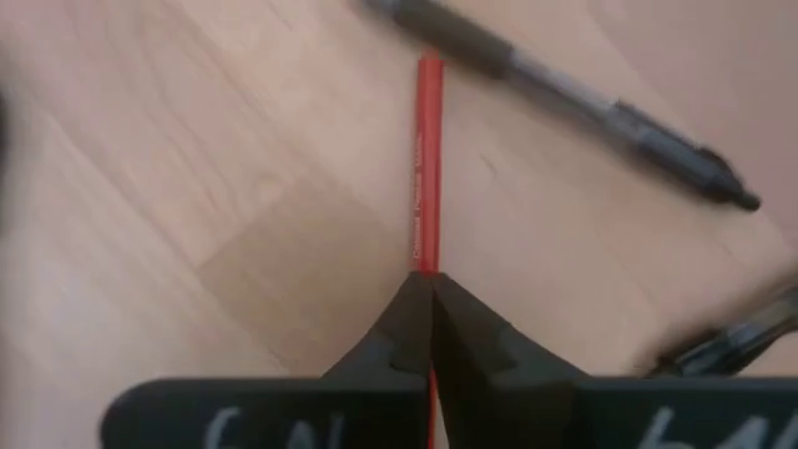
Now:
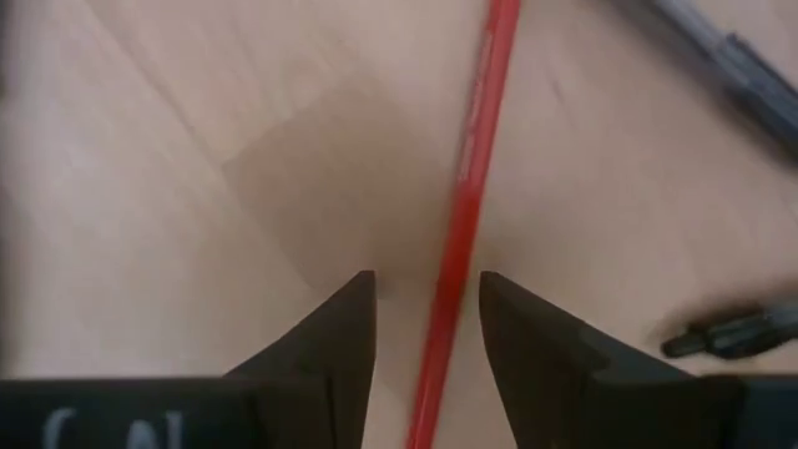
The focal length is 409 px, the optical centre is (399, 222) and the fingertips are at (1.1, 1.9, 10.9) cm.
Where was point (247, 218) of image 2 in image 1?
[222, 314]
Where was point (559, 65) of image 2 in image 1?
[486, 147]
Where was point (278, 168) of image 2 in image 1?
[249, 265]
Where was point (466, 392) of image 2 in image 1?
out of view
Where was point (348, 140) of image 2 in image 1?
[309, 231]
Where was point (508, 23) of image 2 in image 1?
[434, 120]
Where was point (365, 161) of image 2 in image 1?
[326, 248]
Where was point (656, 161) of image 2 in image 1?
[588, 213]
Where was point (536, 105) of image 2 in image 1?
[473, 182]
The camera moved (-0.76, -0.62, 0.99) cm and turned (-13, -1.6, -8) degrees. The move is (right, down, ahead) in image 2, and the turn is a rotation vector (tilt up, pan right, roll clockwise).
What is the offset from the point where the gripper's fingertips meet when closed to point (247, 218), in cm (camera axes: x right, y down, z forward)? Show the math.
Same point in image 1: (222, 314)
Lens distortion: small
Corrected for the turn = (222, 314) rotated by (13, 1.6, 8) degrees = (234, 196)
Shift in y = 196 - 218 = -22 px
Pixels from centre = 196 - 222 = -26 px
Depth = (focal length × move down - pixels from centre × move ahead) / shift = (409 × (-0.62) - (-26) × 0.99) / (-22) = (-253.58 - (-25.74)) / (-22) = -227.84 / (-22) = 10.4 cm
Right of the camera = (x - centre x) × depth / focal length = (247 - 399) × 10.4 / 409 = -3.9 cm
Down from the camera = (y - centre y) × depth / focal length = (218 - 222) × 10.4 / 409 = -0.1 cm
Offset = (right, down, depth) - fingertips = (-3.9, -0.1, 10.4) - (1.1, 1.9, 10.9) = (-5.0, -2.0, -0.5) cm
Between the fingers? no
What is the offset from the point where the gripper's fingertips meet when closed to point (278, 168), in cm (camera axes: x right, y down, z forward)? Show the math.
Same point in image 1: (249, 265)
Lens distortion: small
Corrected for the turn = (249, 265) rotated by (13, 1.6, 8) degrees = (263, 152)
Shift in y = 152 - 168 = -16 px
Pixels from centre = 152 - 222 = -70 px
Depth = (focal length × move down - pixels from centre × move ahead) / shift = (409 × (-0.62) - (-70) × 0.99) / (-16) = (-253.58 - (-69.3)) / (-16) = -184.28 / (-16) = 11.5 cm
Right of the camera = (x - centre x) × depth / focal length = (278 - 399) × 11.5 / 409 = -3.4 cm
Down from the camera = (y - centre y) × depth / focal length = (168 - 222) × 11.5 / 409 = -1.5 cm
Offset = (right, down, depth) - fingertips = (-3.4, -1.5, 11.5) - (1.1, 1.9, 10.9) = (-4.5, -3.4, 0.6) cm
Between the fingers? no
